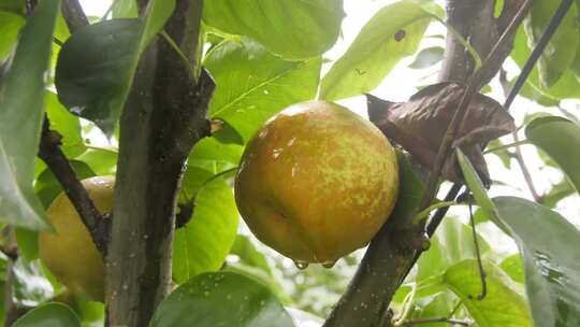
Input: How far is the thin twig at x=72, y=185 from the ripe pear at x=317, y=183?
Output: roughly 11.6 cm
Input: Along the viewing direction, how far away is the ripe pear at x=317, y=183?
Output: roughly 51.4 cm
Input: what is distance of the withered leaf at x=435, y=122 to the camera
Output: roughly 53.2 cm
Input: What's the z-distance of the surface at x=208, y=195 from the camera?
Output: roughly 65.7 cm
